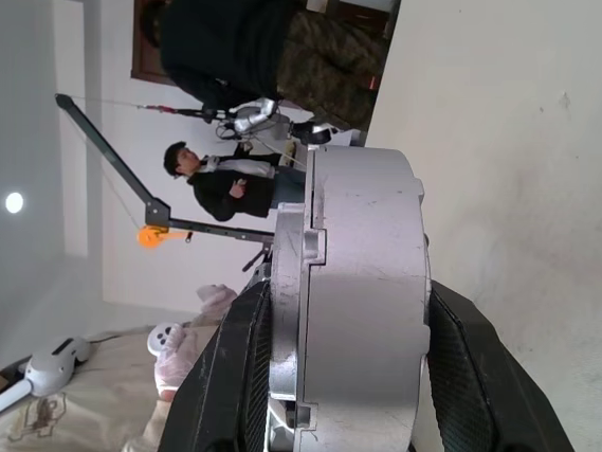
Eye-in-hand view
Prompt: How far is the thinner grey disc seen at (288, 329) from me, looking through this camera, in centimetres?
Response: 9.0 centimetres.

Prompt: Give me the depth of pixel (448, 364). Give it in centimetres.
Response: 7.9 centimetres.

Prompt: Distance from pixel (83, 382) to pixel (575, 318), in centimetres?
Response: 83.4 centimetres.

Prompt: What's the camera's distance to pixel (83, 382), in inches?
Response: 30.5 inches.

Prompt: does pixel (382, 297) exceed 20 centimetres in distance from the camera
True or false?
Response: False.

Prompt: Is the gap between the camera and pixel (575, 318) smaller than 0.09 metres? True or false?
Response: False.

